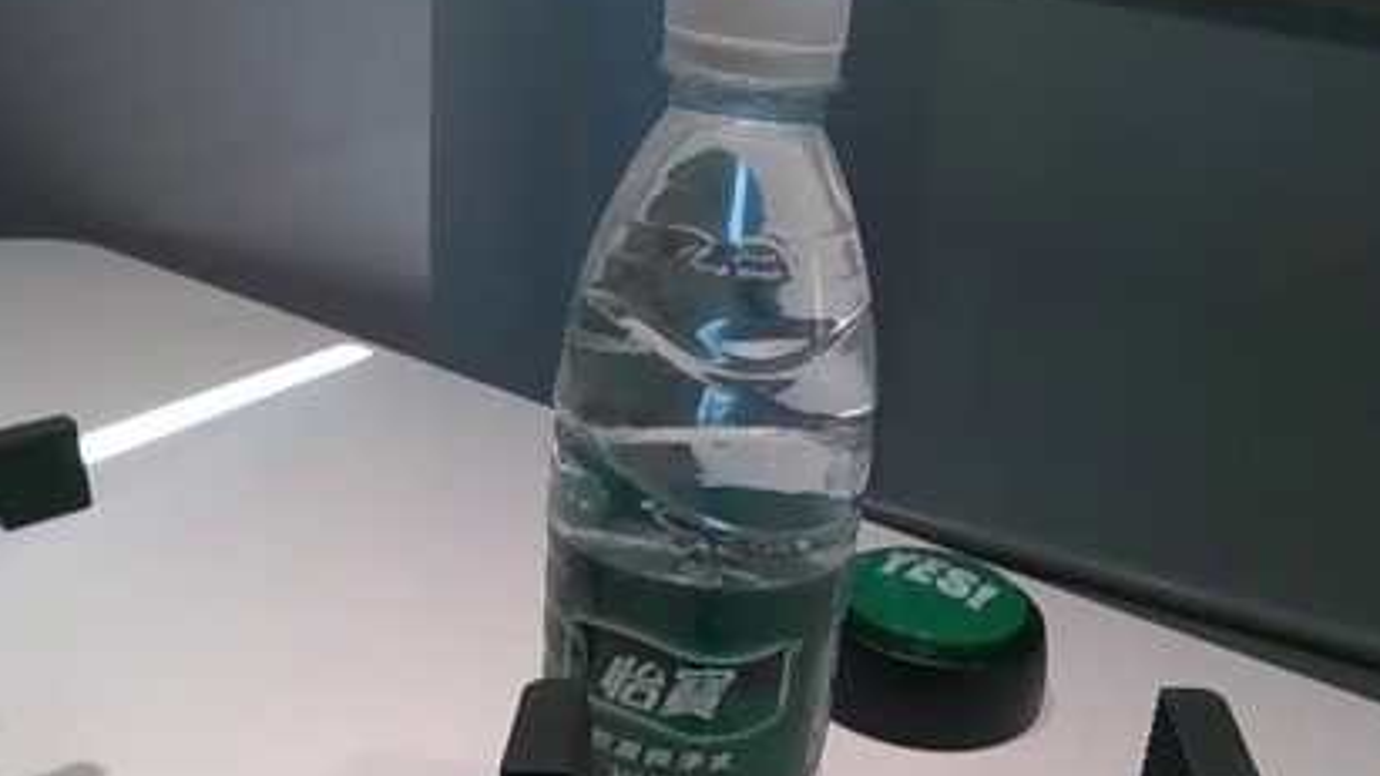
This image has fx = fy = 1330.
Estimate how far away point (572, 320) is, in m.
0.245
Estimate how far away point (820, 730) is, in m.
0.280
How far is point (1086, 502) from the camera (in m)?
1.030
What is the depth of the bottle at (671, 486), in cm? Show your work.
Physical span ≈ 6.0 cm
Opposite edges: (548, 481), (860, 494)
Apparent span = sqrt((860 - 548)^2 + (494 - 481)^2) = 312 px
Distance from the camera = focal length * physical span / apparent span = 1330 * 6.0 / 312 = 25.6 cm
